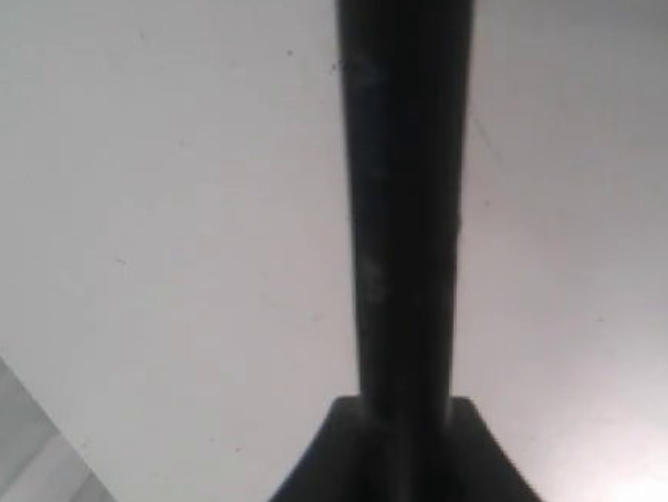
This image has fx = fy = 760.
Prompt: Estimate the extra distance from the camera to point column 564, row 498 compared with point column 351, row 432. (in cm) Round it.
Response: 9

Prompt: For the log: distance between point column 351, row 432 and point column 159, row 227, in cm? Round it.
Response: 12

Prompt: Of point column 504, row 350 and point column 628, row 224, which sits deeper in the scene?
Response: point column 504, row 350

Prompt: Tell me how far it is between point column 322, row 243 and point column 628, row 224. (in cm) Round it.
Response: 7

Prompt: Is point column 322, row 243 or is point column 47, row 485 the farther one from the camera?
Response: point column 47, row 485

